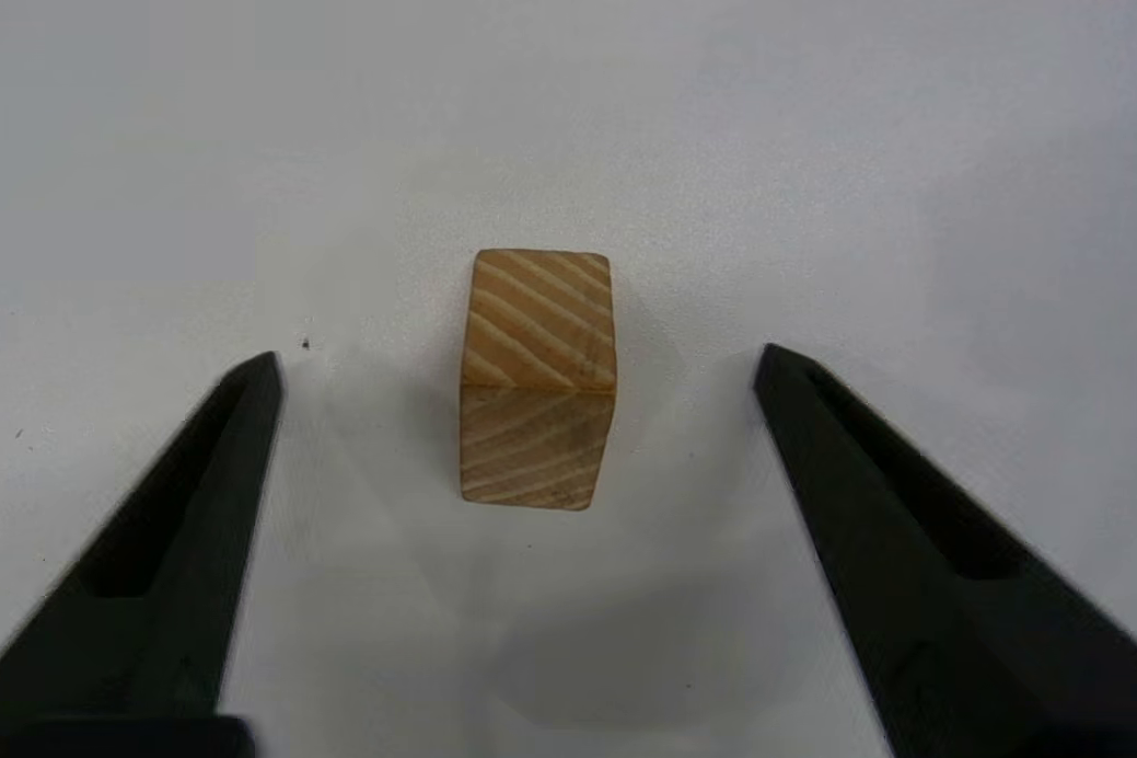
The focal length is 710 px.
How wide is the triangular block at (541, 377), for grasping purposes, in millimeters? Approximately 25 millimeters
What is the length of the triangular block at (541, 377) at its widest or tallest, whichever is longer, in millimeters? Approximately 47 millimeters
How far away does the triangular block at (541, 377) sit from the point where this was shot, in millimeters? Approximately 111 millimeters
